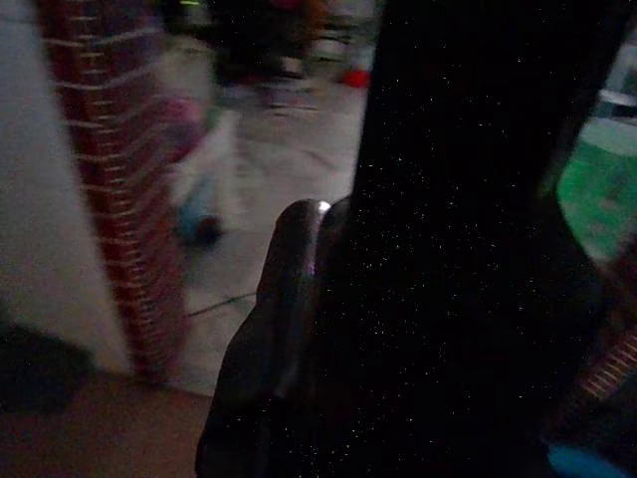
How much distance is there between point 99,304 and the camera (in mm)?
759

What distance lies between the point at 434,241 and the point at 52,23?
1.825 ft

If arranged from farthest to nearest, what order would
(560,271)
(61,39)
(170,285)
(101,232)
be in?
(170,285)
(101,232)
(61,39)
(560,271)

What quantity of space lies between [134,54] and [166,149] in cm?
18.2

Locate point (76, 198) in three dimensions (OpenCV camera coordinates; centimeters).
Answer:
(-36.6, -5.9, 60.8)

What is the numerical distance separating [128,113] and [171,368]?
58.1 cm

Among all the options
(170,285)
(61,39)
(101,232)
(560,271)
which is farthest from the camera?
(170,285)

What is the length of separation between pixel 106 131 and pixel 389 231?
1.867 ft

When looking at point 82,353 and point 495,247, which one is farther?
point 82,353

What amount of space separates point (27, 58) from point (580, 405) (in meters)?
1.065

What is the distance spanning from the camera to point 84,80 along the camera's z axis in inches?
19.22

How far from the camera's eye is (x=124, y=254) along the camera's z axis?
0.655 meters

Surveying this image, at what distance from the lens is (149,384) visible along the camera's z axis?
88.3 cm

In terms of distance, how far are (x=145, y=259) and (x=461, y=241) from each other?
0.725 m

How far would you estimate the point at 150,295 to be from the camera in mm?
754

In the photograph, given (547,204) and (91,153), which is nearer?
(547,204)

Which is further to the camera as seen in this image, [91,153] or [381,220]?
[91,153]

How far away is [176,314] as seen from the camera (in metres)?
0.902

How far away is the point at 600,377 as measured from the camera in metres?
0.745

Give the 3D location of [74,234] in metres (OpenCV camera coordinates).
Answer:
(-0.400, -0.005, 0.658)

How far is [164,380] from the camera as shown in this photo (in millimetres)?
885

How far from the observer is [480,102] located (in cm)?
5.9

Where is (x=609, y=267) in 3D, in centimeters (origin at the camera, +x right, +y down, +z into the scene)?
(55.0, 5.6, 76.0)
